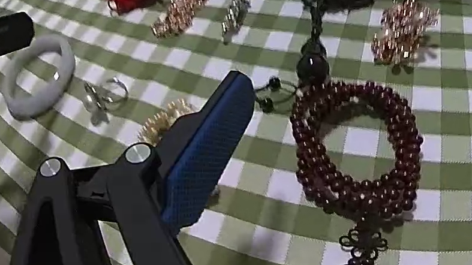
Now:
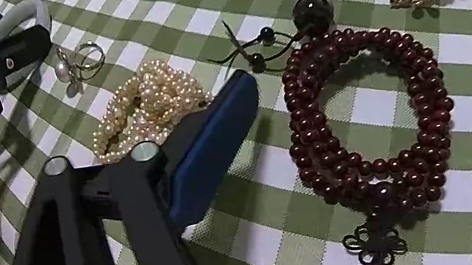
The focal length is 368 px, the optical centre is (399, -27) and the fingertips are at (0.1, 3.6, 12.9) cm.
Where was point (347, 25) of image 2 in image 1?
[340, 77]
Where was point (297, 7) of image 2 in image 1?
[300, 63]
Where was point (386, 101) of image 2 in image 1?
[371, 137]
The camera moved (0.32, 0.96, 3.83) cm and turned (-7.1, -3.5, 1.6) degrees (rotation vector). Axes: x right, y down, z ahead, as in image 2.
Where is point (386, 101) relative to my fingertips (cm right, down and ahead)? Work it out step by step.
Same point in image 1: (371, 137)
Lens distortion: too large to triangulate
Estimated depth: about 12.2 cm
Right of the camera: about -0.4 cm
Down from the camera: about 4.4 cm
From the fingertips = (right, down, depth) - fingertips = (-0.4, 4.4, 12.2) - (0.1, 3.6, 12.9) = (-0.5, 0.8, -0.7) cm
Would closing now pinch that exact spot? yes
